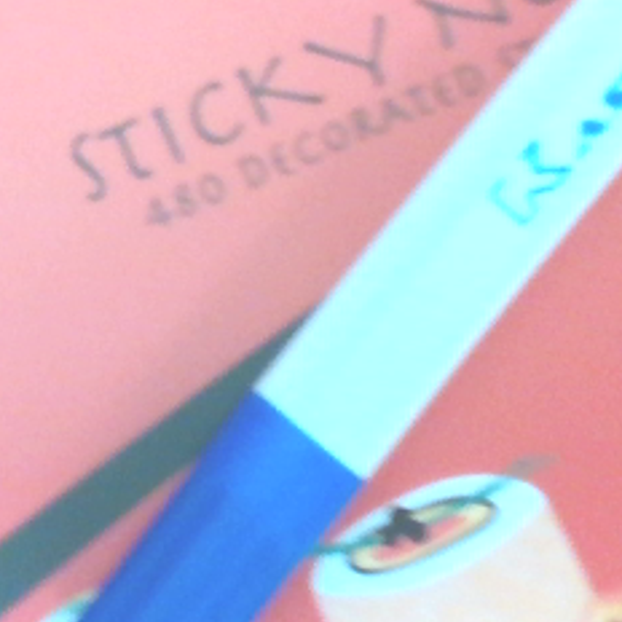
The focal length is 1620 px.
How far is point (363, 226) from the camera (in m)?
0.185
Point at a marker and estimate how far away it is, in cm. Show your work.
Position in the image: (537, 183)
Edges: (426, 178), (538, 270)
Apparent span = sqrt((538 - 426)^2 + (270 - 178)^2) = 145 px
Real span ≈ 1.5 cm
Depth = focal length * real span / apparent span = 1620 * 1.5 / 145 = 16.8 cm
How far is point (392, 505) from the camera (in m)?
0.181
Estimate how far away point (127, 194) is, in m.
0.188
